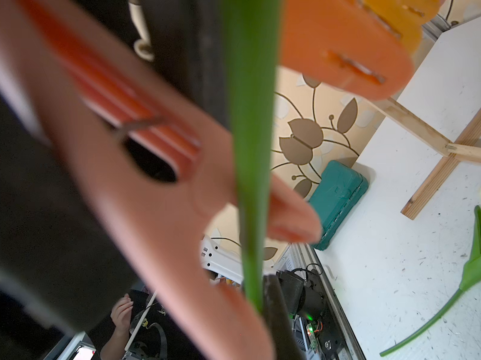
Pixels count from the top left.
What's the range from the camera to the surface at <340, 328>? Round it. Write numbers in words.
Forty-two centimetres
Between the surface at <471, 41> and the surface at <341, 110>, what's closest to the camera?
The surface at <471, 41>
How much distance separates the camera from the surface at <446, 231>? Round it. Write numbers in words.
Thirty-one centimetres
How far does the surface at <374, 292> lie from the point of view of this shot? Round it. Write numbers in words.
Thirty-eight centimetres
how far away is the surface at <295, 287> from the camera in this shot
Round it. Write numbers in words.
Forty-five centimetres
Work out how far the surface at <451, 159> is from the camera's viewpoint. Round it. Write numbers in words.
Thirty-four centimetres
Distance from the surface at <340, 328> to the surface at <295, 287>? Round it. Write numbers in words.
Eleven centimetres
